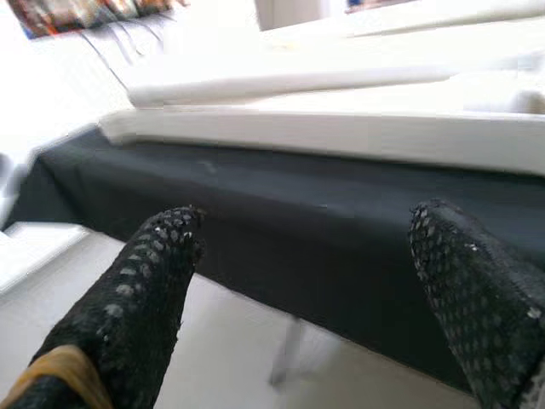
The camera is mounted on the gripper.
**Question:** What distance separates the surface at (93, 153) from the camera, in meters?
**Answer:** 0.43 m.

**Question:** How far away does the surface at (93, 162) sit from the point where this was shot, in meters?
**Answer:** 0.41 m.

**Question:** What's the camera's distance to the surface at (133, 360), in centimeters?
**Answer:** 6 cm.

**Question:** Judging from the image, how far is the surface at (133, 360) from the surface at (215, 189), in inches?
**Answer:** 9 in.

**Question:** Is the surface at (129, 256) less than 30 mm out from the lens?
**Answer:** No.

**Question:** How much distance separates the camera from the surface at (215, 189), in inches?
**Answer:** 11 in.

